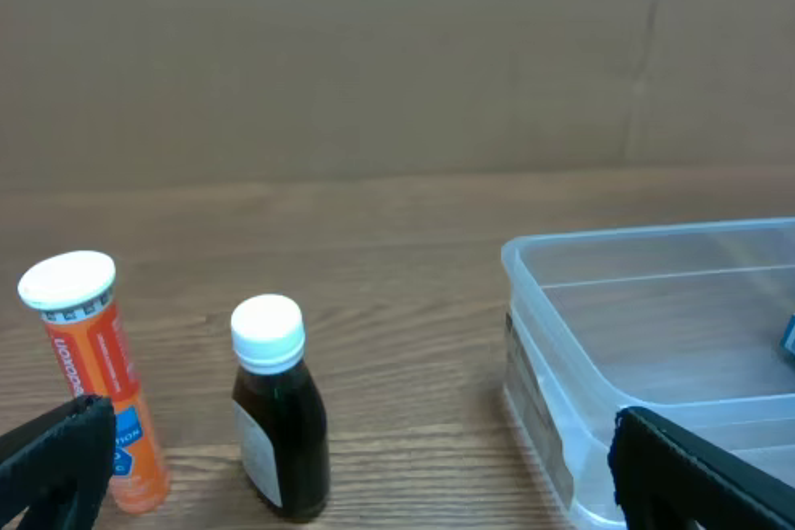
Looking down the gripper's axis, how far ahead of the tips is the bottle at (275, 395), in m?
Around 0.10 meters to go.
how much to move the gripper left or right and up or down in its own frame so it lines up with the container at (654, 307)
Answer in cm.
Go 18 centimeters to the right and 11 centimeters down.
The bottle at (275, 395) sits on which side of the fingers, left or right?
The answer is left.
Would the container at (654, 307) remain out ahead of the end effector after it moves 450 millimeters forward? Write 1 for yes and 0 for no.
0
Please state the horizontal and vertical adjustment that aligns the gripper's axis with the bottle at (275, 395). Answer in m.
To line the gripper up with the bottle at (275, 395) in its own frame, it should move 0.04 meters to the left and 0.08 meters down.
